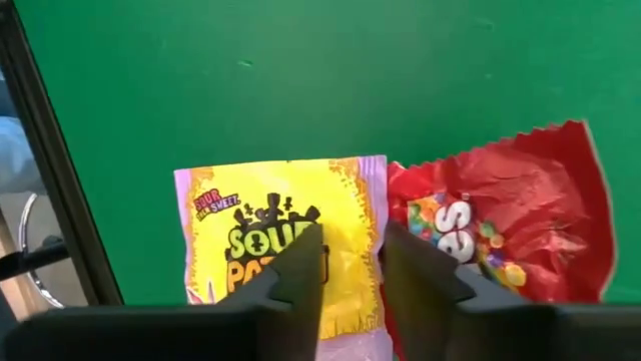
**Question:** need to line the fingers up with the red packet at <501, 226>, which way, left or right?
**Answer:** right

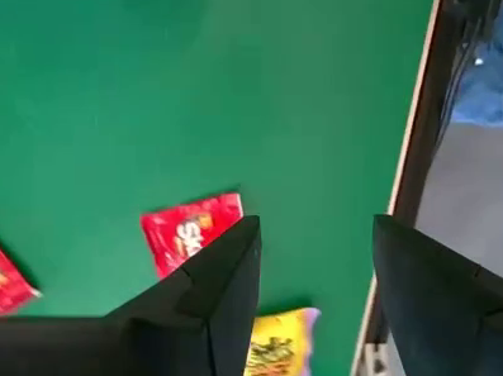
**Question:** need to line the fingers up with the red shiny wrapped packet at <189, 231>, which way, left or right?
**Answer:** left

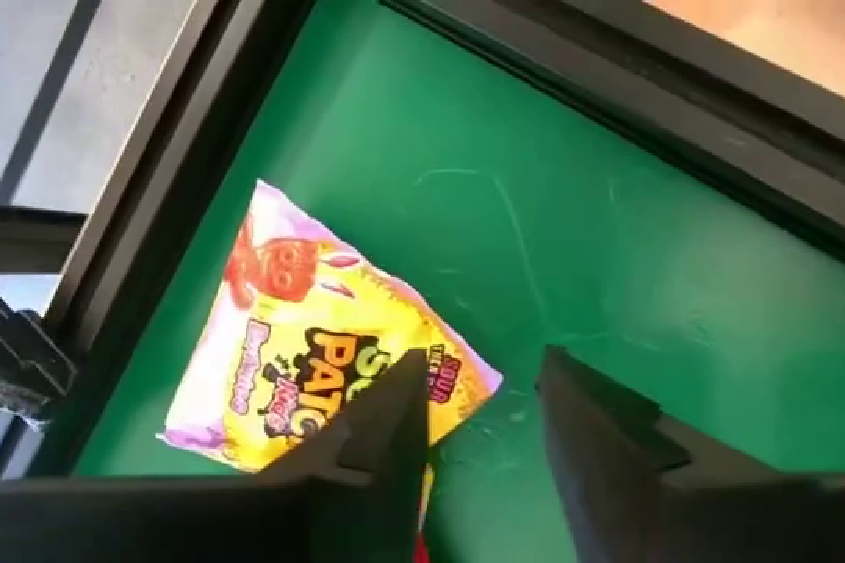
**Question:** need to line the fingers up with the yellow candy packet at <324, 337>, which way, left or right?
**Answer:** left

